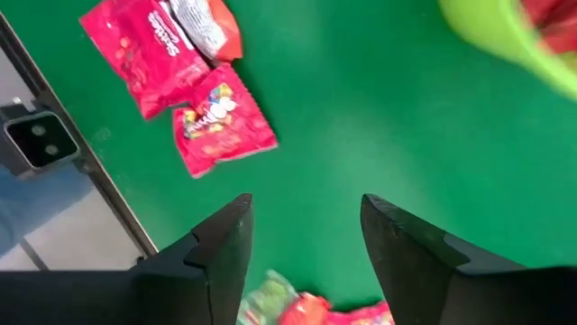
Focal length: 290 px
Let me know the depth of the point at (131,138).
roughly 26.2 cm
I'm wondering how far the point at (16,44) is from the point at (131,138).
roughly 12.3 cm
depth of the point at (503,30)
roughly 9.4 cm
I need to know which is nearer the camera, the point at (316,33) or the point at (339,206).
the point at (316,33)
How far does the camera sit from the point at (83,30)?
roughly 23.5 cm
Which has the lower depth value, the point at (16,44) or the point at (236,101)?
the point at (236,101)
how far is the point at (503,30) from the point at (339,206) in real life
roughly 17.5 cm
